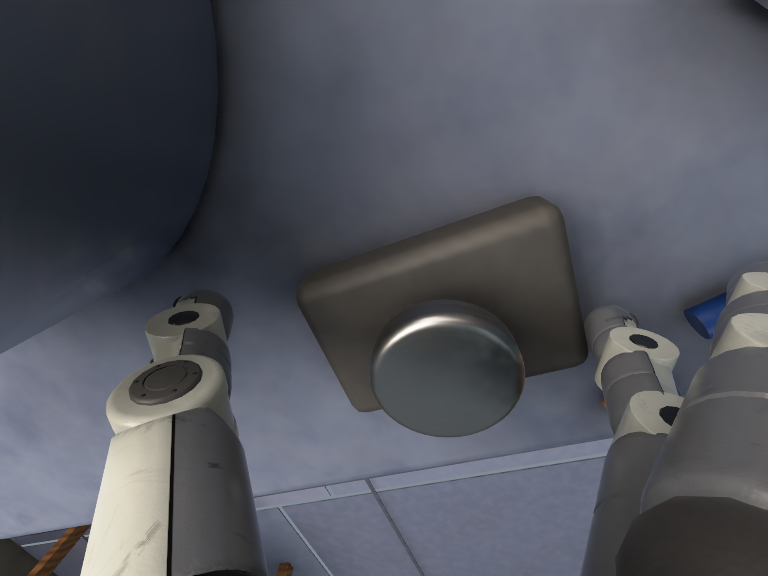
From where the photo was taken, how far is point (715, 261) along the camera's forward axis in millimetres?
157

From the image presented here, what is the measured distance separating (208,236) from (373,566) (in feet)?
7.138

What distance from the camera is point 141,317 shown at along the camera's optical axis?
205mm

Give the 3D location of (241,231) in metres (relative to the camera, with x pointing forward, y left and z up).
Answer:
(0.175, 0.073, 0.029)

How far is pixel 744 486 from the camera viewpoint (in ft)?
0.137

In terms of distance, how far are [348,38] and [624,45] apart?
0.341 feet

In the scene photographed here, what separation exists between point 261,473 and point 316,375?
109 mm

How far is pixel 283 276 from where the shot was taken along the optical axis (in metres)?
0.183

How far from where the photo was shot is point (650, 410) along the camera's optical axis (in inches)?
3.66

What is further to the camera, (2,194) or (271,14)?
(271,14)

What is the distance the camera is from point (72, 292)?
12.5 cm

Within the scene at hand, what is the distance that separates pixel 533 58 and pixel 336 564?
2302 mm

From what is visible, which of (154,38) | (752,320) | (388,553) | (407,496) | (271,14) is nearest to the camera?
(752,320)

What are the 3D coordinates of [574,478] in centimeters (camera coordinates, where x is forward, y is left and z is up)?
(135.9, -75.5, -75.5)

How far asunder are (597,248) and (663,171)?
0.127 ft

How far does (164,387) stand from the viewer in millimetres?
92

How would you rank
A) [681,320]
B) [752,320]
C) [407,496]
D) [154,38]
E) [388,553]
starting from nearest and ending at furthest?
[752,320]
[154,38]
[681,320]
[407,496]
[388,553]

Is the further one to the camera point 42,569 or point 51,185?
point 42,569

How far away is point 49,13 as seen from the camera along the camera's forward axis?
0.252 ft

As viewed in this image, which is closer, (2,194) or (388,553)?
(2,194)

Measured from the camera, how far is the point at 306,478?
0.254m

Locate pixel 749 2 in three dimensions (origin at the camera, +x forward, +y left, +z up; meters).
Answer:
(0.119, -0.127, 0.099)

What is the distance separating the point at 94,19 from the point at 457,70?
0.378 ft
